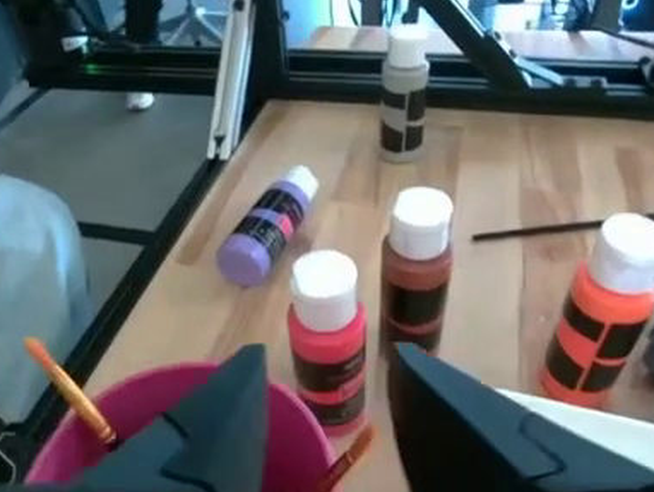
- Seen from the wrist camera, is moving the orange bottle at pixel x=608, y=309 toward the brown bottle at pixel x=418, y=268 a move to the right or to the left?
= left
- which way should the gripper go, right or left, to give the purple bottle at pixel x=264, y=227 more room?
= right
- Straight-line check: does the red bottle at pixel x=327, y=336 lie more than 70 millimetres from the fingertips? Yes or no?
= Yes.
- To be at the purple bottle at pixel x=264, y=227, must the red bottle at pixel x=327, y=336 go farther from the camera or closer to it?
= farther
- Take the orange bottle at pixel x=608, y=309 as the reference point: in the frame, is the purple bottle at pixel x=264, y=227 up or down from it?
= up
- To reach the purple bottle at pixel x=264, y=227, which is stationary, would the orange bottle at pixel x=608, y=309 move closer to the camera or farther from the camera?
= farther
